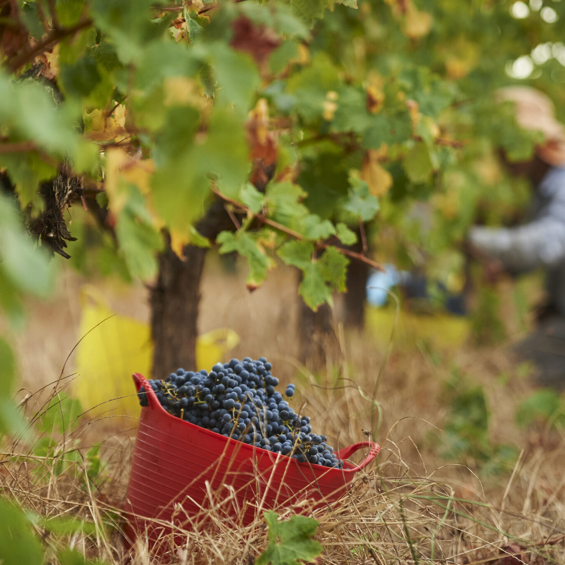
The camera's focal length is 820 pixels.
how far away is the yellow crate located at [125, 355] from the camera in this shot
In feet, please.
7.1 ft
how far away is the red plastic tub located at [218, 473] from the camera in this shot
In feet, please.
4.8 ft
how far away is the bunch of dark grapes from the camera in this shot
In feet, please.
4.8 ft
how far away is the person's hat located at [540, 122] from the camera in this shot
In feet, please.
9.9 ft
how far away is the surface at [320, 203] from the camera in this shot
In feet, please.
5.9 ft
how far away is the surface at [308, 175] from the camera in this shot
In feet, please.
5.9 ft
